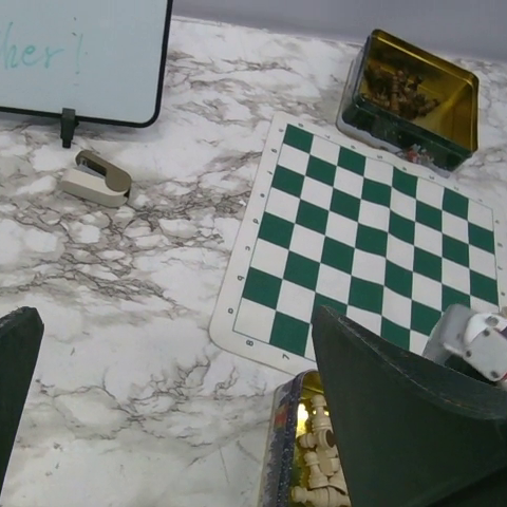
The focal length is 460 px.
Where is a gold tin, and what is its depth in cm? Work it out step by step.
Position in the image: (431, 139)
Edge pixels: (349, 75), (476, 133)
Size in pixels = √((476 - 349)² + (133 - 75)²) = 140 px
Actual size ≈ 18.2 cm
Distance = focal length · actual size / size in pixels = 460 · 18.2 / 140 = 59.8 cm
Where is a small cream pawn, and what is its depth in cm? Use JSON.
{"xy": [316, 475], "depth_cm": 37.0}
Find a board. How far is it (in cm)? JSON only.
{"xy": [30, 57], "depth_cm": 44.2}
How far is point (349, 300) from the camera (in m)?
0.477
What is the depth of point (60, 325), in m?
0.396
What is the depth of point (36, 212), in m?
0.440
